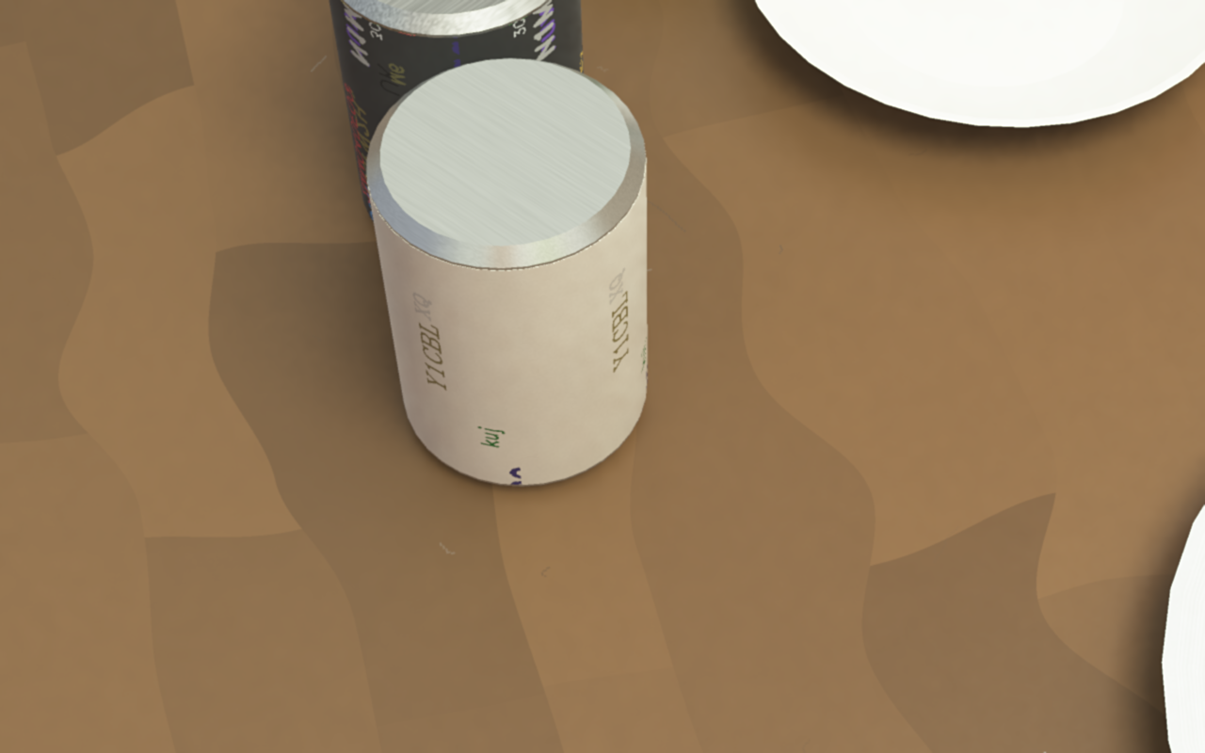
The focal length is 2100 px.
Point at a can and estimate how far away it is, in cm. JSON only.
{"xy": [514, 266], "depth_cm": 53.3}
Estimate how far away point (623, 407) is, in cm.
60.9
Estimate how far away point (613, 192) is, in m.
0.54
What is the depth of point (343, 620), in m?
0.59
